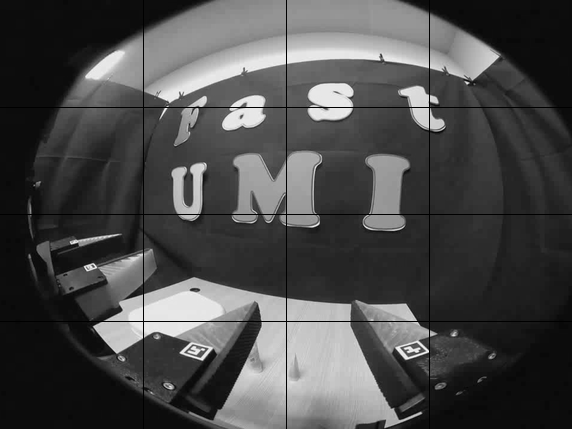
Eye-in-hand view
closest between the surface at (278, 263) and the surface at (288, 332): the surface at (288, 332)
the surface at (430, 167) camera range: 20.2 inches
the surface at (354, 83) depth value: 22.1 inches
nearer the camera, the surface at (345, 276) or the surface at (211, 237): the surface at (345, 276)
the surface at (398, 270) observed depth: 23.8 inches
